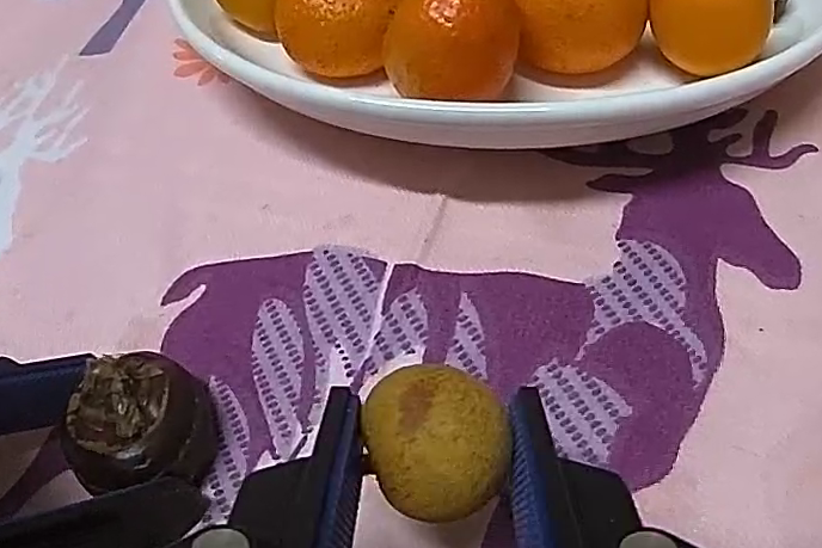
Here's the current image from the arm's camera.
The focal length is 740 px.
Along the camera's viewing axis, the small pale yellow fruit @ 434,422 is 11cm out.
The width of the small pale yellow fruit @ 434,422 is 2cm.
